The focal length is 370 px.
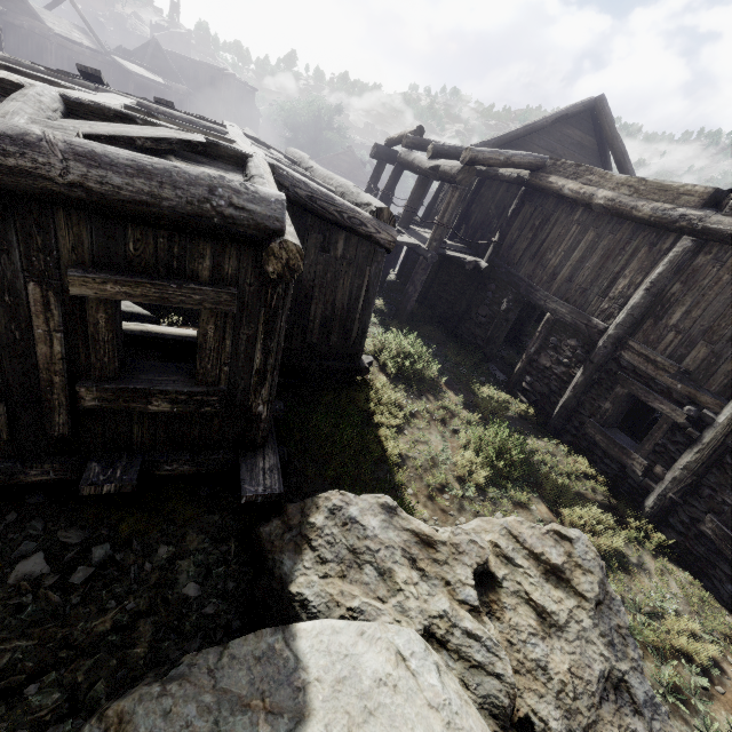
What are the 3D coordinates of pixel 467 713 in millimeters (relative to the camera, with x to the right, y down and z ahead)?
(713, 2445, 2578)

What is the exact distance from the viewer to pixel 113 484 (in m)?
3.76

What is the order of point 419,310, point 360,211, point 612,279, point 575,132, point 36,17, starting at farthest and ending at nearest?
point 36,17 → point 575,132 → point 419,310 → point 612,279 → point 360,211

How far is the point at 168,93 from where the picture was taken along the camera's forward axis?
36.3 m

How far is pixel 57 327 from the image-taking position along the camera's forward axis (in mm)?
3217

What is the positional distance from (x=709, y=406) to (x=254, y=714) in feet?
25.5

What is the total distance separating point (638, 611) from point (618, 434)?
3.55m

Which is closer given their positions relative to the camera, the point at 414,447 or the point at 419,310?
the point at 414,447

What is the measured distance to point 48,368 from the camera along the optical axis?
3332mm

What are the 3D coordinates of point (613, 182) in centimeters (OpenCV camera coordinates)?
(560, -415, 828)

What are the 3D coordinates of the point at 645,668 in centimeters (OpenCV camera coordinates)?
(341, 369, 446)

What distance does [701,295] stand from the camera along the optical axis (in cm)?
652

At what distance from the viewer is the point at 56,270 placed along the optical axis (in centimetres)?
303

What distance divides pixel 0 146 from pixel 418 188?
1092 cm

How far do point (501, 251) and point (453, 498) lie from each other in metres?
8.07

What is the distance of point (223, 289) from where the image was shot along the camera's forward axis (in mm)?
3516

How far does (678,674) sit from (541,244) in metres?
8.86

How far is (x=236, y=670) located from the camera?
248 centimetres

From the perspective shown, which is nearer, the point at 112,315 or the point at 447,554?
the point at 112,315

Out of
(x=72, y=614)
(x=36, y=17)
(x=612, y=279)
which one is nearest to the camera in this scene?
(x=72, y=614)

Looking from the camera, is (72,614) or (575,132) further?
(575,132)

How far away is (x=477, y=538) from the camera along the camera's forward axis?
3.68 m

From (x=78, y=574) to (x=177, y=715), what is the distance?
203 centimetres
